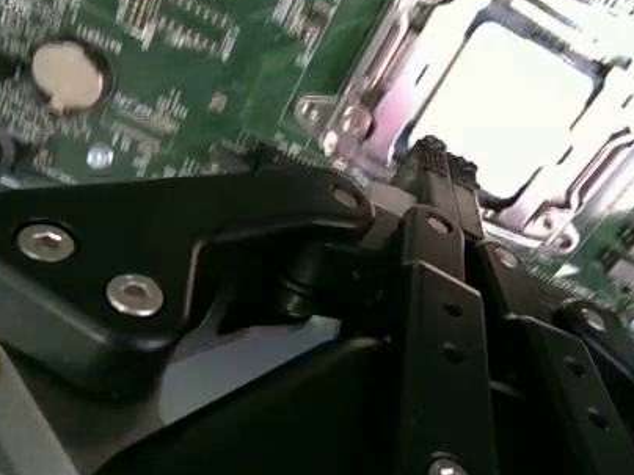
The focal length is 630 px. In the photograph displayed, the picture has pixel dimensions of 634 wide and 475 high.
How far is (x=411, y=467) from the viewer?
62 millimetres

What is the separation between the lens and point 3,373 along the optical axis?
0.07 m

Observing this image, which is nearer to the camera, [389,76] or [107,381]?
[107,381]

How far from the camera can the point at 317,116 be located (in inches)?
7.39

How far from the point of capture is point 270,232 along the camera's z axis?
0.10 m

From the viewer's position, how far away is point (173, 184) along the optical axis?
0.312 ft

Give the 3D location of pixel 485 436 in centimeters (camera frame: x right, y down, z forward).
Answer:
(1.9, 2.3, 6.9)

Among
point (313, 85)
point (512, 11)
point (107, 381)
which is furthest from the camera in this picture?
point (313, 85)

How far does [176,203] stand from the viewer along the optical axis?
9.2 cm

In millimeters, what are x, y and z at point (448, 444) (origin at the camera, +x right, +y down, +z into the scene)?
(14, 22, 66)

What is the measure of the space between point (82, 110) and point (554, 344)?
158 millimetres

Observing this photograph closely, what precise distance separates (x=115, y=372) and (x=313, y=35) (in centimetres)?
12.8

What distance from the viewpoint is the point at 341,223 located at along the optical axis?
106 mm

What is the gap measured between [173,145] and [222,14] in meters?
0.04

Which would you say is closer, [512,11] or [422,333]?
[422,333]

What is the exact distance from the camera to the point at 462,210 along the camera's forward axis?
130mm

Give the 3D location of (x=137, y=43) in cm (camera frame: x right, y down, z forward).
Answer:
(-5.1, -5.6, 18.3)

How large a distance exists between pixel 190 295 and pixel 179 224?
0.043ft

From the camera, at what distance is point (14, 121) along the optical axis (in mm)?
202

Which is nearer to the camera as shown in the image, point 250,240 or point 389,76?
point 250,240

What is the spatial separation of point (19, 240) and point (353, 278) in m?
0.05

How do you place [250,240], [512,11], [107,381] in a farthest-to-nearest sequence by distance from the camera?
[512,11]
[250,240]
[107,381]
